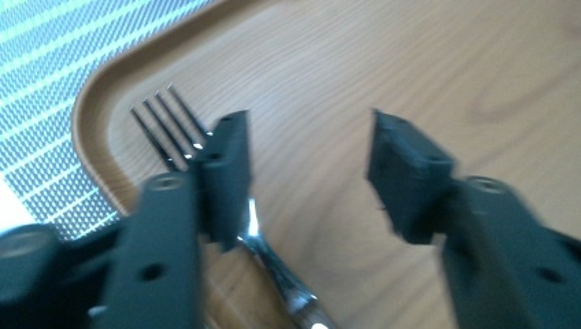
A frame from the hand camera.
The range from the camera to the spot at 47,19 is 0.13 m.
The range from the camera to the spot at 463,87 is 0.17 m.
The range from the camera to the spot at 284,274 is 0.13 m.
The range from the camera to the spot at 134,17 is 0.14 m.
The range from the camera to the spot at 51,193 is 0.12 m.
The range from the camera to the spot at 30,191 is 0.12 m.
